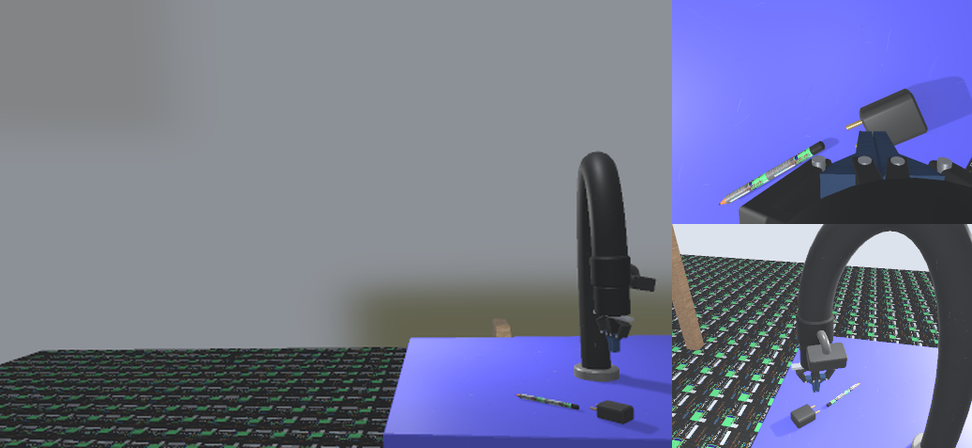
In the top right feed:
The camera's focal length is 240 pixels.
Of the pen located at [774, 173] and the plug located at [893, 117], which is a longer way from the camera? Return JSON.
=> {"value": "pen"}
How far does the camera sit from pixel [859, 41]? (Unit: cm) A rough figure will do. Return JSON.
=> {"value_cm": 20}
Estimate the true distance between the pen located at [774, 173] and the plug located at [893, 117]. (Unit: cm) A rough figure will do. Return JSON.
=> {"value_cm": 12}
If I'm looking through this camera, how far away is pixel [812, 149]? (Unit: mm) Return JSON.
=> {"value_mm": 228}
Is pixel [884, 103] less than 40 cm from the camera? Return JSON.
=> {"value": true}
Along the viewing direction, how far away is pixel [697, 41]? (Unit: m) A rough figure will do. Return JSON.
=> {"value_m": 0.22}
